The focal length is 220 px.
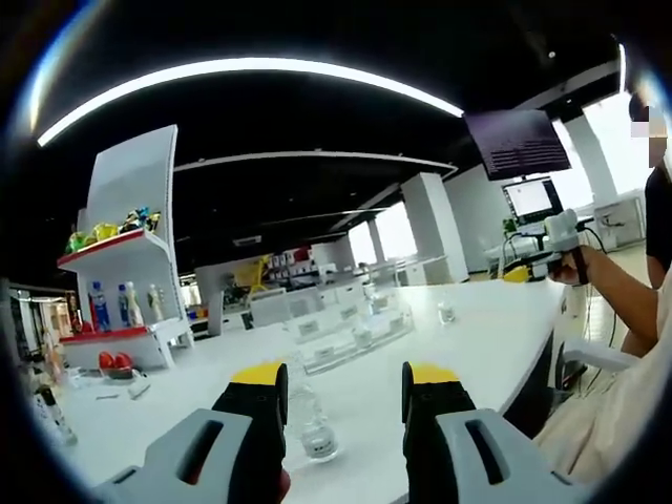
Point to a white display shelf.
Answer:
(121, 275)

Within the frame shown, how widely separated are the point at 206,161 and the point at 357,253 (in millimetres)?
4126

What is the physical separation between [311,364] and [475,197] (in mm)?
5478

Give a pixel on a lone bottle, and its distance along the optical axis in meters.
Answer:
(445, 312), 0.547 meters

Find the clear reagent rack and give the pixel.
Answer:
[352, 328]

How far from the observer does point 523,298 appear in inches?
18.94

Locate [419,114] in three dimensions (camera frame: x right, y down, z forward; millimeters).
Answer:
(1166, -2148, 2752)

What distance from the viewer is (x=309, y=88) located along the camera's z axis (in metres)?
1.97

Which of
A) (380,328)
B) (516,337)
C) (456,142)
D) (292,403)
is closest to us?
(292,403)

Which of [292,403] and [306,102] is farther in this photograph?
[306,102]

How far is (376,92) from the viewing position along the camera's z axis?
2.23 m

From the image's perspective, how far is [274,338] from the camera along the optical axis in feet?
2.79

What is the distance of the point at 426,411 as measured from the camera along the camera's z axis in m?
0.06

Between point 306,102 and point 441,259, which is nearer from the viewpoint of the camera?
point 306,102

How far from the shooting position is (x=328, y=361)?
471 millimetres

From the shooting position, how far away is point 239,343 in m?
0.84

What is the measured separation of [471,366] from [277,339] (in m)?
0.73

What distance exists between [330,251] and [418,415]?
6.05 meters

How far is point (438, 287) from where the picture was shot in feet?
3.62

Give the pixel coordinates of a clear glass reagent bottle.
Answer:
[311, 425]

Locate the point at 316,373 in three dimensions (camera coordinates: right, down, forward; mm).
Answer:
(-60, 265, 449)
